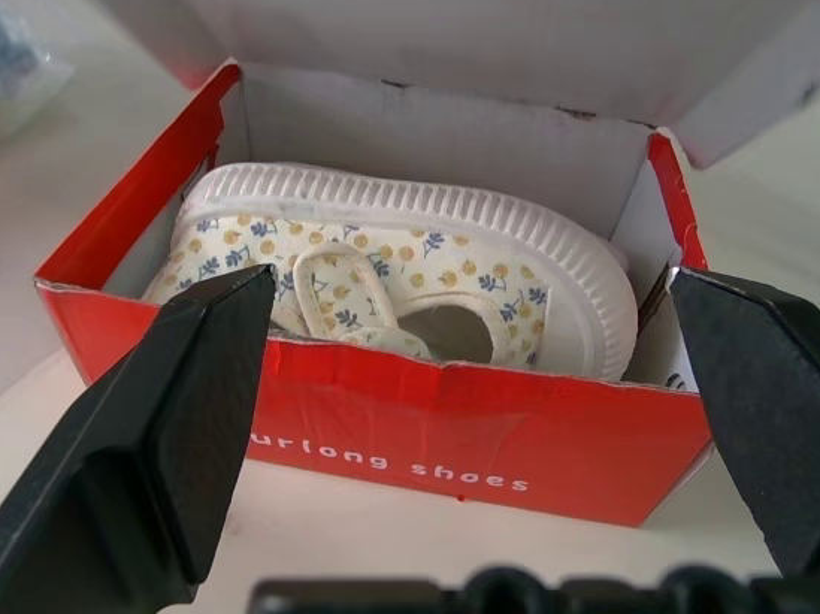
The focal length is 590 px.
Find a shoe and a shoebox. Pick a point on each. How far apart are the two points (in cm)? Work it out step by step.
Shoe: at (396, 266), depth ≈ 19.3 cm
Shoebox: at (510, 47), depth ≈ 20.5 cm
Difference across the image ≈ 8.5 cm
Depth difference = 20.5 − 19.3 = 1.2 cm
Straight-line distance = √(difference across the image² + depth difference²) = √(8.5² + 1.2²) = 8.6 cm
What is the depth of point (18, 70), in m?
0.293
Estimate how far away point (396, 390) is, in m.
0.156
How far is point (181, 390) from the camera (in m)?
0.065
